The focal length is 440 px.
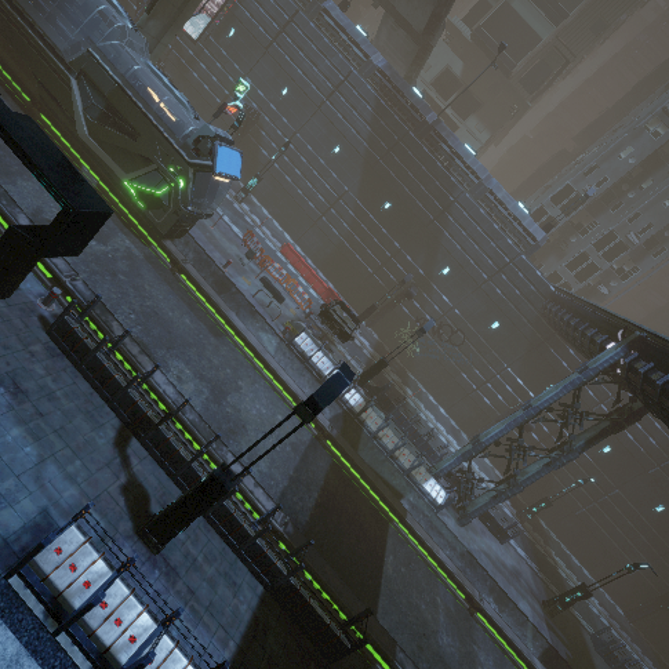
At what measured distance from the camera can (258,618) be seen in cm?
1050

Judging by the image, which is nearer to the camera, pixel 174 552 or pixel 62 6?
pixel 174 552

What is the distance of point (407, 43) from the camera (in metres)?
35.2

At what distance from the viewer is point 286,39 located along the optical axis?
3147 centimetres

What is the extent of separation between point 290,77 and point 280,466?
2902cm

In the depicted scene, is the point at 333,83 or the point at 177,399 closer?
the point at 177,399

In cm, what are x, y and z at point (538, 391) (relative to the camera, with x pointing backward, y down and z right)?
(-3416, 412, 1521)

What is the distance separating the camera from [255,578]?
36.6 feet

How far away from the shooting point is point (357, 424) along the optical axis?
21.7 metres

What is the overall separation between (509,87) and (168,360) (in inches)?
1886

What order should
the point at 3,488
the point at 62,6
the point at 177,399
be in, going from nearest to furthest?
the point at 3,488, the point at 177,399, the point at 62,6

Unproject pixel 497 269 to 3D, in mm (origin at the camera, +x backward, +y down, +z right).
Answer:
(-32488, -4814, 11770)

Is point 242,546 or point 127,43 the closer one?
point 242,546

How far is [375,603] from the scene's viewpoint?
15.9 metres

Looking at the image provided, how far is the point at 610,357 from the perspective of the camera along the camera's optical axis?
1988cm

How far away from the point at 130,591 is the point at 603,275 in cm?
4945

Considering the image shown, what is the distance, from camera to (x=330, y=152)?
3299cm

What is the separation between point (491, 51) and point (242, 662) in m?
52.2

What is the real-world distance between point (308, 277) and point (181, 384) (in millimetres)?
16616

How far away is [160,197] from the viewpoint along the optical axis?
1830 centimetres

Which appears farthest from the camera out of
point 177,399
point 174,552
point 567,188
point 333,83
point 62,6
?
point 567,188

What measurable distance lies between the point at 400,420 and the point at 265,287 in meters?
10.6

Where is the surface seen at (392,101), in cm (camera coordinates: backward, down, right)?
(-3172, -1721, 421)
